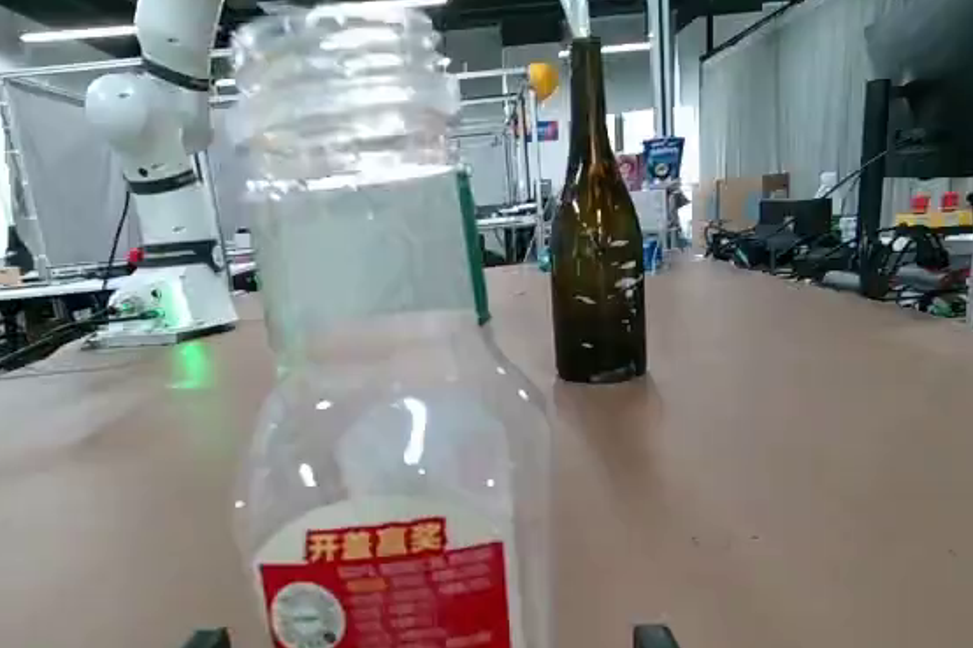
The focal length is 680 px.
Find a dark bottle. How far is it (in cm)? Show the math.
Position in the image: (598, 234)
Edge pixels: (590, 39), (601, 381)
Size in pixels = √((601 − 590)² + (381 − 39)²) = 342 px
Actual size ≈ 29.2 cm
Depth = focal length × actual size ÷ size in pixels = 680 × 29.2 ÷ 342 = 58.1 cm
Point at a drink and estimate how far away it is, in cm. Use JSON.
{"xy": [394, 520], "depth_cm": 10.7}
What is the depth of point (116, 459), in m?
0.535
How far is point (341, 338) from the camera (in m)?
0.107
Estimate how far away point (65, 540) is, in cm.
39.7
